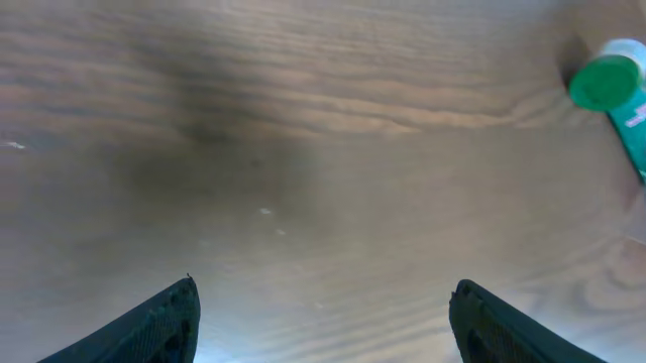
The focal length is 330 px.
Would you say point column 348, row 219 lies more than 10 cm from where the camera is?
yes
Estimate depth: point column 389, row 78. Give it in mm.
330 mm
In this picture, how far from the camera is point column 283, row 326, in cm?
22.5 cm
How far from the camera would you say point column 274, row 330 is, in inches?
8.7 in
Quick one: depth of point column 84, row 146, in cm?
19.8 cm
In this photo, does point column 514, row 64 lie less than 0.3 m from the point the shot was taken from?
no
